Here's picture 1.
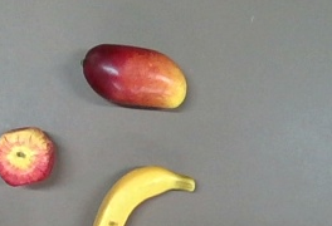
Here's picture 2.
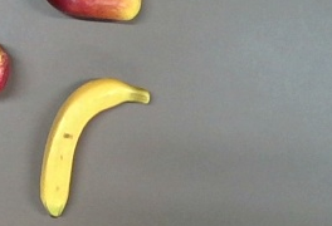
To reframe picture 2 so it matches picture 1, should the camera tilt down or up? up
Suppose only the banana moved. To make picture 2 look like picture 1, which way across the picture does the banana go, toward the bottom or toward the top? toward the bottom
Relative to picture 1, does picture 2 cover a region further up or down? down
